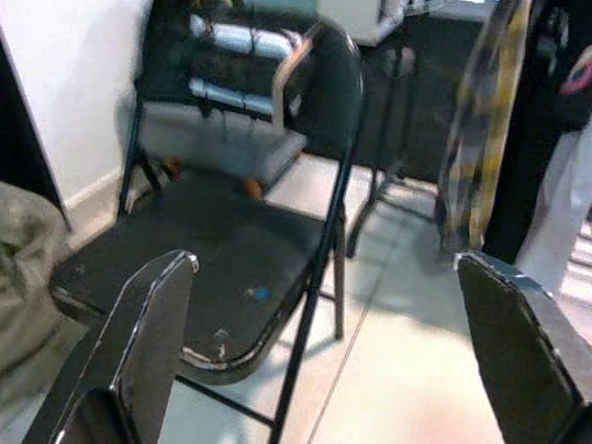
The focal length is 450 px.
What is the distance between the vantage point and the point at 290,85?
0.755 m

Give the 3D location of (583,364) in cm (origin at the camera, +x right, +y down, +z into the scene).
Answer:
(4.6, 2.3, 7.1)

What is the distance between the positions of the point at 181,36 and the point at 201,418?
749mm

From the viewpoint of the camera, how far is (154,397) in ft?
0.271

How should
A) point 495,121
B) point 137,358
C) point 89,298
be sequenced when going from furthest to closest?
point 495,121
point 89,298
point 137,358

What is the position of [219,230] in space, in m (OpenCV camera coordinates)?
(-0.144, 0.015, 0.831)

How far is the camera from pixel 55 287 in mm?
723

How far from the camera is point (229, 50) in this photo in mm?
779

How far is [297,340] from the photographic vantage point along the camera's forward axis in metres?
0.772

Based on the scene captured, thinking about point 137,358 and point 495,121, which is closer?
point 137,358

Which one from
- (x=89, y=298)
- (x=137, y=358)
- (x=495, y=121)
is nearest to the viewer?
(x=137, y=358)

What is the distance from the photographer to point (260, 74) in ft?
2.486

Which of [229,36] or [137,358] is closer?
[137,358]

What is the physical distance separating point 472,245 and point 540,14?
0.530m

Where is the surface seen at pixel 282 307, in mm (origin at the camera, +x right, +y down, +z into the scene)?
(-21, 134, 700)

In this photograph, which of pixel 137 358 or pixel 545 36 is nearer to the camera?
pixel 137 358

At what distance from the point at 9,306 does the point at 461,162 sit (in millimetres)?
1026

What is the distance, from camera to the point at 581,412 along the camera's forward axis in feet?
0.219

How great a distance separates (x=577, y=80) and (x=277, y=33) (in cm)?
57.9

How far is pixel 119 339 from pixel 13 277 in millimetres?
887

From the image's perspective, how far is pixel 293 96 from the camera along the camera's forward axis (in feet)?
2.508

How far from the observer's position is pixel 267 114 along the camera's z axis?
0.783 m

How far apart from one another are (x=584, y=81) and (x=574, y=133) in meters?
0.106
